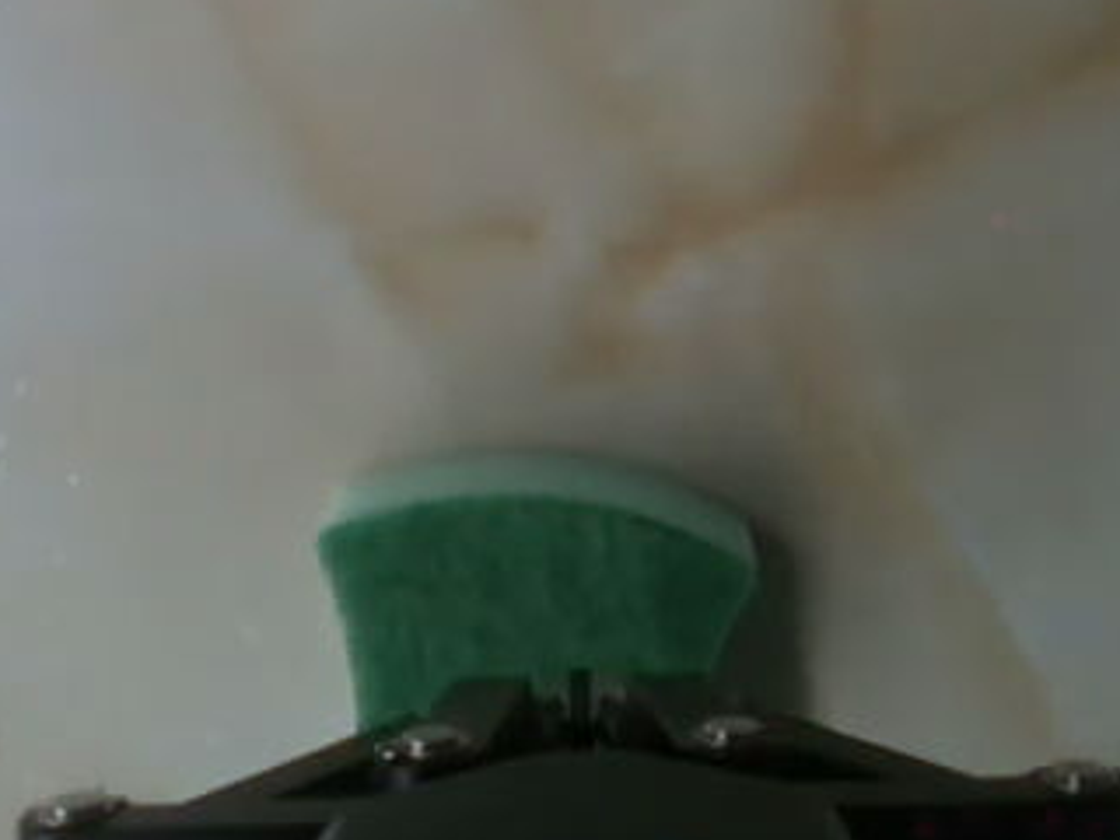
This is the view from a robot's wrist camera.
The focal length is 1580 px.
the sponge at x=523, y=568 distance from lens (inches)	11
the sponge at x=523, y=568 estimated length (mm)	75
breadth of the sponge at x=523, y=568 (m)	0.04
